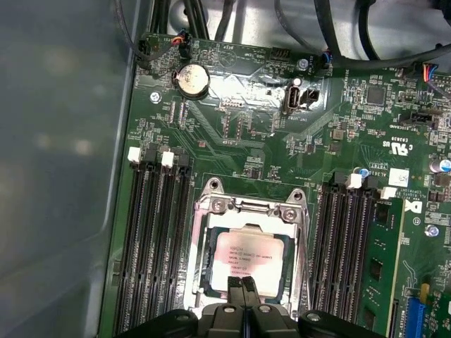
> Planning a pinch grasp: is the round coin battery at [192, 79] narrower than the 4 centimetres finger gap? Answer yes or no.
Yes
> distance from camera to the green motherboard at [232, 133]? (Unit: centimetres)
18.6
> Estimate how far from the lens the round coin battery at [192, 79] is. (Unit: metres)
0.180
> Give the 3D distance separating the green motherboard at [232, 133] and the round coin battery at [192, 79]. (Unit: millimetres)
43
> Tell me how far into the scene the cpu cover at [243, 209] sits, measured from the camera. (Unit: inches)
7.0
